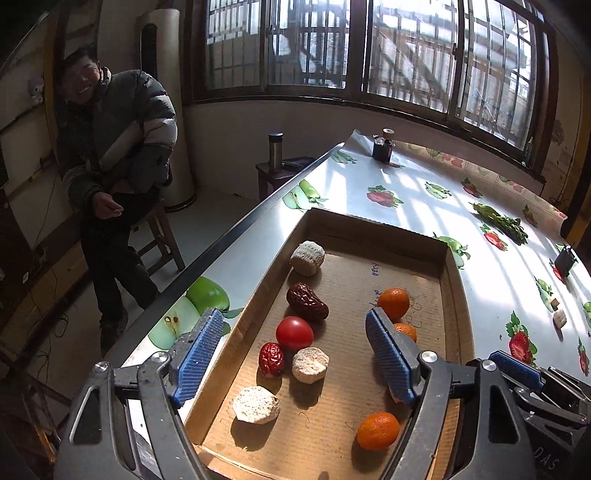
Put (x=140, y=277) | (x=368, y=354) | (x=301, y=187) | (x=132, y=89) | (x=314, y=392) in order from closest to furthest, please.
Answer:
(x=314, y=392), (x=368, y=354), (x=301, y=187), (x=132, y=89), (x=140, y=277)

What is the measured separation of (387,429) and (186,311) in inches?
7.78

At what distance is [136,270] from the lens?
737 millimetres

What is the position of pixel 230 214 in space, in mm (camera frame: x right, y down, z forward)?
(-486, -260, 1672)

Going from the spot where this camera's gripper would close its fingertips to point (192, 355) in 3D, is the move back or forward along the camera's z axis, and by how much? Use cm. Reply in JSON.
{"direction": "back", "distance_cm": 5.4}

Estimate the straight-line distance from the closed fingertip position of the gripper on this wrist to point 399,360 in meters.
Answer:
0.071

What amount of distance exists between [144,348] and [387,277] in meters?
0.269

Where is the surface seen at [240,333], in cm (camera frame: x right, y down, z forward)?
(-4.3, 6.8, 17.1)

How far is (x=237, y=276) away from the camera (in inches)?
9.36

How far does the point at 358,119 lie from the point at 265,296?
1254mm

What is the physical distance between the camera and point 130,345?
15.6 centimetres

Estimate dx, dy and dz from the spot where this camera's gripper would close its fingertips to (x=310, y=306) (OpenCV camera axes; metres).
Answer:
(0.014, 0.017, 0.069)

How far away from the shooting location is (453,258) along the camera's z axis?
235mm

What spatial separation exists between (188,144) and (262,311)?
1980mm

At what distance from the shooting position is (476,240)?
323 millimetres

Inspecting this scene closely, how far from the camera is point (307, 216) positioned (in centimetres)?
29.4

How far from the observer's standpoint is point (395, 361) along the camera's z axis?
2.96 inches

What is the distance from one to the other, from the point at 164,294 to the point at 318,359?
0.176 metres

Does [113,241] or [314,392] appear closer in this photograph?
[314,392]

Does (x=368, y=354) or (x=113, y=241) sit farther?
(x=113, y=241)

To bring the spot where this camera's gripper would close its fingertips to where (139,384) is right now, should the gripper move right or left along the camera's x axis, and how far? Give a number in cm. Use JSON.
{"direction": "left", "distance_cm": 5.2}

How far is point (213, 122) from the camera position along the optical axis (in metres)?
1.474

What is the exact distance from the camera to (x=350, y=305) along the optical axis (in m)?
0.223

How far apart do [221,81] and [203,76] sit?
0.194 meters

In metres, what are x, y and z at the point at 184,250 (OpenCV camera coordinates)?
(-0.719, 0.011, 1.364)

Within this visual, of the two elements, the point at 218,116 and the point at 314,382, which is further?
the point at 218,116

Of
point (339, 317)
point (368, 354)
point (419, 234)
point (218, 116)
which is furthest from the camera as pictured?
point (218, 116)
